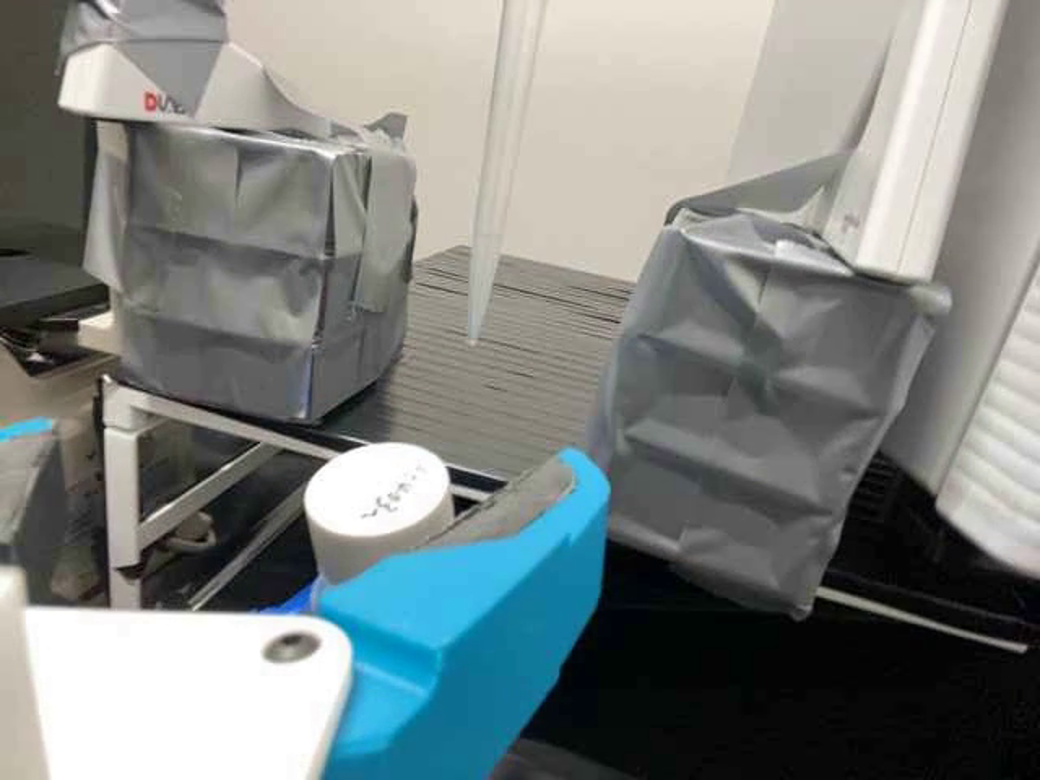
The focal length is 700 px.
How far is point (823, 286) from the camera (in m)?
0.21
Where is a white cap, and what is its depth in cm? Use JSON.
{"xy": [377, 499], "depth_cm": 18.7}
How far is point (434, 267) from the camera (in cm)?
66.3
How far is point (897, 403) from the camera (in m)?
0.21
